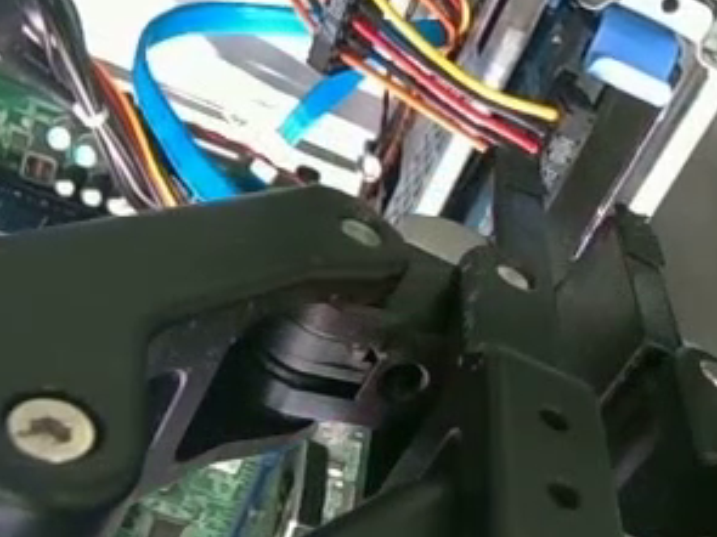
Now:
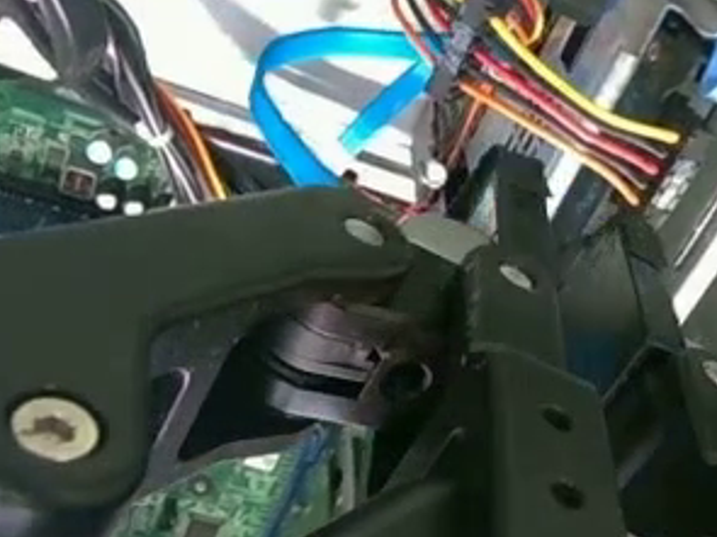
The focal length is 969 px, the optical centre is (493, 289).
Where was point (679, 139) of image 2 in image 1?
[557, 116]
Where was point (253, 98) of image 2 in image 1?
[133, 63]
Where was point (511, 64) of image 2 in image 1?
[388, 34]
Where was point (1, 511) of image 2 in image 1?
on the gripper
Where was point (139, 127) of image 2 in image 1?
[76, 107]
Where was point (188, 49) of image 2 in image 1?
hidden
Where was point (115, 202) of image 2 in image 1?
[73, 189]
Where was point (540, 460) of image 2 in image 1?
on the gripper
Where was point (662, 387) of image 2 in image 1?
on the gripper
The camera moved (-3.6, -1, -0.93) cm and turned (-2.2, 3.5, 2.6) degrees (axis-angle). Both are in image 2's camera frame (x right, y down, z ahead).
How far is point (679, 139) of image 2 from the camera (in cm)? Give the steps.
Same point in image 1: (557, 116)
Lens distortion: small
Without the rotation = (557, 116) rotated by (2.2, -3.5, -2.6) degrees = (489, 76)
Parallax in x = 489 - 679 = -190 px
Pixels from centre = 489 - 493 = -4 px
Depth = (focal length * move right - pixels from centre * move ahead) / parallax = (969 * (-3.6) - (-4) * (-0.93)) / (-190) = (-3488.4 - 3.72) / (-190) = -3492.12 / (-190) = 18.4 cm
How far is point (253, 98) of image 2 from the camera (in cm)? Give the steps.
Same point in image 1: (133, 63)
Lens distortion: small
Without the rotation = (133, 63) rotated by (2.2, -3.5, -2.6) degrees = (49, 36)
Parallax in x = 49 - 253 = -204 px
Pixels from centre = 49 - 493 = -444 px
Depth = (focal length * move right - pixels from centre * move ahead) / parallax = (969 * (-3.6) - (-444) * (-0.93)) / (-204) = (-3488.4 - 412.92) / (-204) = -3901.32 / (-204) = 19.1 cm
